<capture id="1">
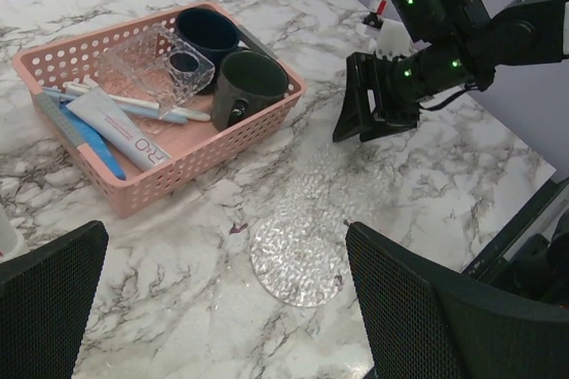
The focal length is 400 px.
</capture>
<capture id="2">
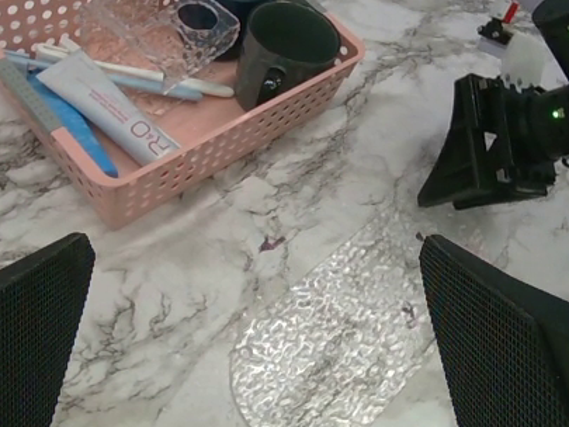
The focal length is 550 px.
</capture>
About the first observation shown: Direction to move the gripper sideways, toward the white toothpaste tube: left.
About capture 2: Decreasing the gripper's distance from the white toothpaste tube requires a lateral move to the left.
